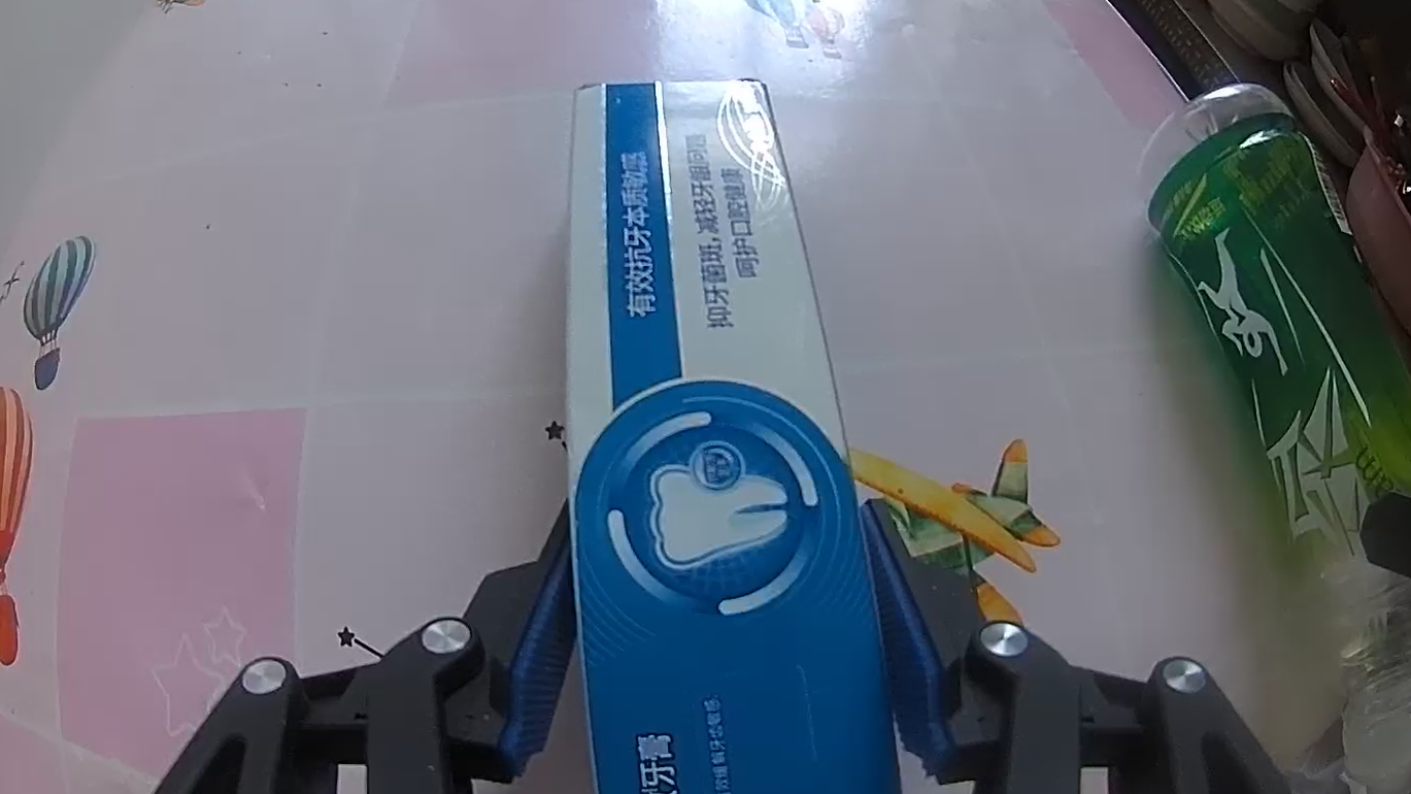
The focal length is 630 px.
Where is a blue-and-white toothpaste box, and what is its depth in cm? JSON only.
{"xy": [740, 716], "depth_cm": 7.0}
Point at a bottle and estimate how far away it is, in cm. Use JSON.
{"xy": [1243, 203], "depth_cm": 12.0}
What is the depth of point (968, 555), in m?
0.134
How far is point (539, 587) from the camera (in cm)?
7.9
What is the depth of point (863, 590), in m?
0.082
